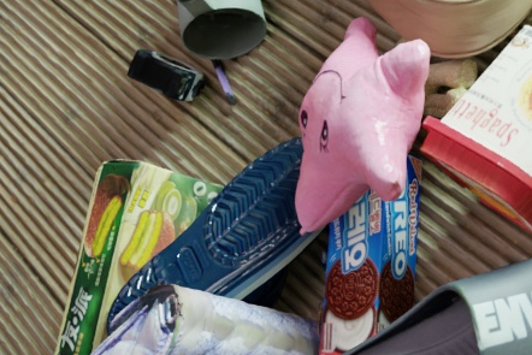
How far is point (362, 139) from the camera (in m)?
0.813
